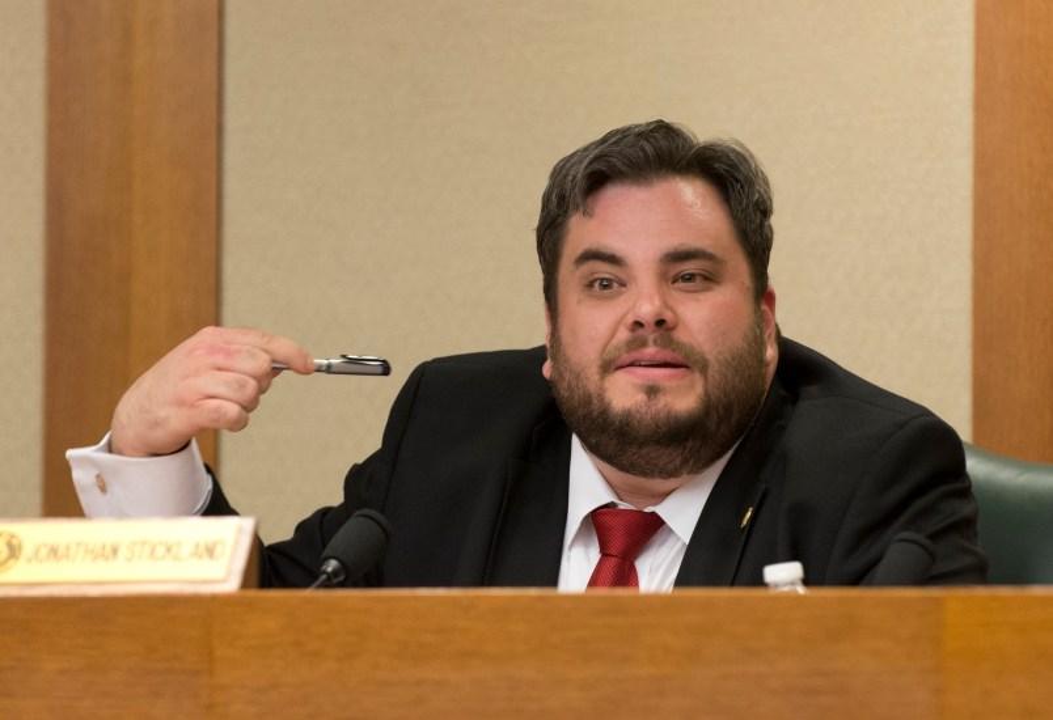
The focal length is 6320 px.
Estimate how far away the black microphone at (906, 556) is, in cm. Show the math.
Edges: (875, 569), (932, 569)
True size parallel to the image plane ≈ 3.8 cm
Size in pixels = 932 - 875 = 57 px
Distance from the camera = focal length * true size / size in pixels = 6320 * 3.8 / 57 = 421.3 cm
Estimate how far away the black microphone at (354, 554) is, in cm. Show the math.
Edges: (374, 510), (318, 588)
True size parallel to the image plane ≈ 6.4 cm
Size in pixels = sqrt((374 - 318)^2 + (588 - 510)^2) = 96 px
Distance from the camera = focal length * true size / size in pixels = 6320 * 6.4 / 96 = 421.3 cm
